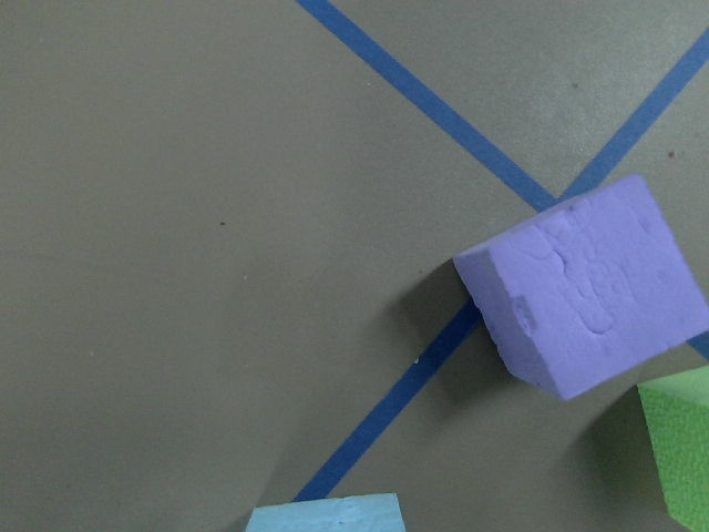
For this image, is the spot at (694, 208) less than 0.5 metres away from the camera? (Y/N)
Y.

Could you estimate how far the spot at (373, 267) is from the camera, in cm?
Looks like 23.0 centimetres.

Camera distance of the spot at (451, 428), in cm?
22.7 centimetres from the camera.

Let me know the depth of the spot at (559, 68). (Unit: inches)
Depth: 9.3 inches.

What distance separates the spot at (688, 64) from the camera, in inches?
The spot at (688, 64) sits about 9.4 inches away.

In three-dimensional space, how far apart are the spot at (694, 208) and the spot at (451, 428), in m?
About 0.151 metres apart.

